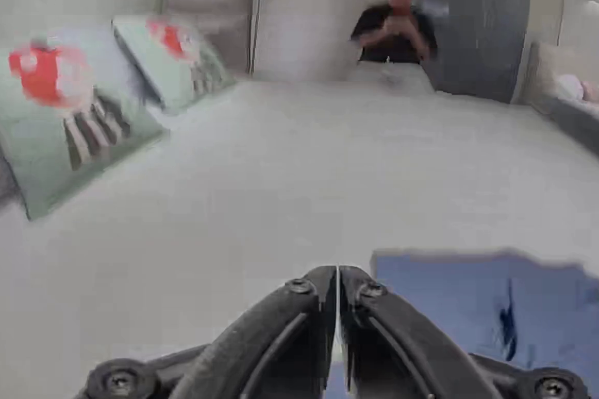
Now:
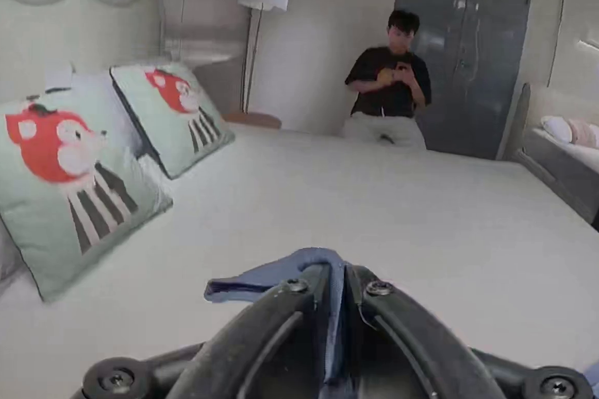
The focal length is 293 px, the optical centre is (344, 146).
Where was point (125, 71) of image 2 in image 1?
[126, 19]
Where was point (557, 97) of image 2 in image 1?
[566, 57]
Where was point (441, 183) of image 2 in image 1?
[447, 121]
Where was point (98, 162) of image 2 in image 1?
[96, 89]
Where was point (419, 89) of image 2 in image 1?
[424, 40]
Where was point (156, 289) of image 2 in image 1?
[143, 203]
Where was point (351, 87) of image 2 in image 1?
[356, 42]
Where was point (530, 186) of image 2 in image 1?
[541, 130]
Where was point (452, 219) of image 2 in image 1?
[459, 148]
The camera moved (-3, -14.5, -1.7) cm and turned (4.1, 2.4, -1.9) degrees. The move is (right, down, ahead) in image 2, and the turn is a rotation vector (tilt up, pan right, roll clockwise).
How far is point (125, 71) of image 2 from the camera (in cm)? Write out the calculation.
In image 1: (126, 19)
Lens distortion: too large to triangulate
Estimated depth ~ 76.4 cm
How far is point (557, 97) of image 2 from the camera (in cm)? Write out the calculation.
In image 1: (566, 57)
Lens distortion: too large to triangulate
Estimated depth ~ 262.2 cm
